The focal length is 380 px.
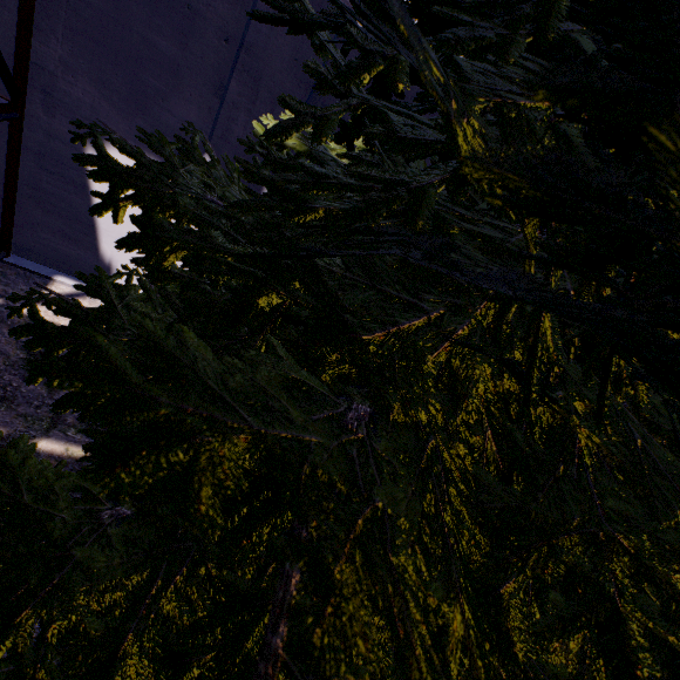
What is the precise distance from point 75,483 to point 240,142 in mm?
2276

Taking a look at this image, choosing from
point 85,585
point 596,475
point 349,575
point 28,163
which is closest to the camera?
point 349,575

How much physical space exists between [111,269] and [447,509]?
6.59m

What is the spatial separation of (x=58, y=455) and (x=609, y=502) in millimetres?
4712

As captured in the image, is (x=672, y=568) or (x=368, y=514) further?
(x=672, y=568)

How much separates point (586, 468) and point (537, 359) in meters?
0.67

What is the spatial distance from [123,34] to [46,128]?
5.19 feet

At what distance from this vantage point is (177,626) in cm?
140

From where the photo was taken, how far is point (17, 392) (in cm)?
414

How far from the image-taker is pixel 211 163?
2.47 m

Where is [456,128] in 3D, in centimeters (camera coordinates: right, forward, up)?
(20, 67, 37)

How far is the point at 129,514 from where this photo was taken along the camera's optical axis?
1.58 meters

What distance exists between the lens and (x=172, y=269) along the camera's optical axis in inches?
96.6

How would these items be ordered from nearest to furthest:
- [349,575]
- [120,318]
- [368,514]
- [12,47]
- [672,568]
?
[349,575], [368,514], [672,568], [120,318], [12,47]

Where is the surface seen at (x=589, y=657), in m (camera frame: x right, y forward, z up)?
(1.07, 1.61, -1.37)

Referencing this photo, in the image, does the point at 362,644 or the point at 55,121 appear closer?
the point at 362,644

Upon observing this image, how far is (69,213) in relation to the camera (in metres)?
5.46

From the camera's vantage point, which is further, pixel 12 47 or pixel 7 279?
pixel 7 279

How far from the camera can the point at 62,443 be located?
3972 millimetres

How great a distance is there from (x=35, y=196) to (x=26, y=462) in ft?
17.7

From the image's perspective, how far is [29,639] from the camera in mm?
1089

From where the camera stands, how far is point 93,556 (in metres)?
1.36

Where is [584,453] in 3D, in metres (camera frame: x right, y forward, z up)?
(0.92, 1.43, -0.43)
